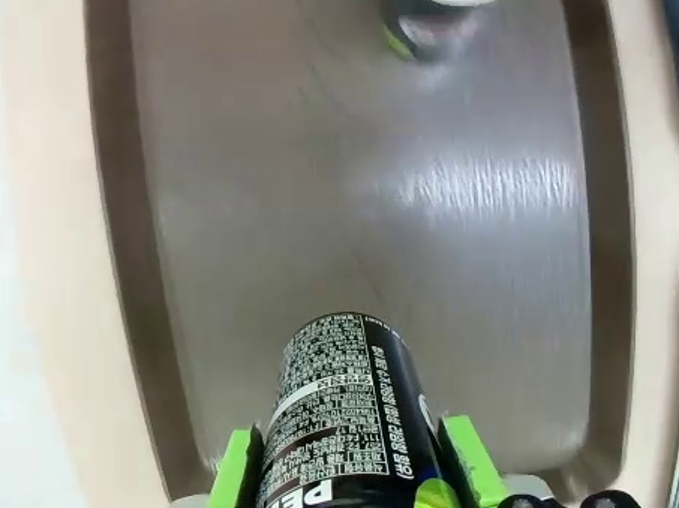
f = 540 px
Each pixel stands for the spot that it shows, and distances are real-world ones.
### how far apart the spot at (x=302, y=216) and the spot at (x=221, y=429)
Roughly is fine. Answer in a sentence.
The distance separating the spot at (x=302, y=216) and the spot at (x=221, y=429) is roughly 15 centimeters.

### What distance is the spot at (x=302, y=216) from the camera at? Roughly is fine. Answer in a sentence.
From where the picture was taken, the spot at (x=302, y=216) is about 30 centimeters away.

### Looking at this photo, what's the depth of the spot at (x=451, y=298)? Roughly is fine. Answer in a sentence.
The range from the camera to the spot at (x=451, y=298) is 30 centimeters.

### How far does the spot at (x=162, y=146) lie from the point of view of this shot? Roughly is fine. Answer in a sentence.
Seen from the camera, the spot at (x=162, y=146) lies at a depth of 30 centimeters.

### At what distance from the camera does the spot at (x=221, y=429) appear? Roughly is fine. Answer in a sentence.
The depth of the spot at (x=221, y=429) is 33 centimeters.

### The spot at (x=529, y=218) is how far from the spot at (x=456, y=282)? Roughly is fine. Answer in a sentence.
The actual distance between the spot at (x=456, y=282) and the spot at (x=529, y=218) is close to 5 centimeters.

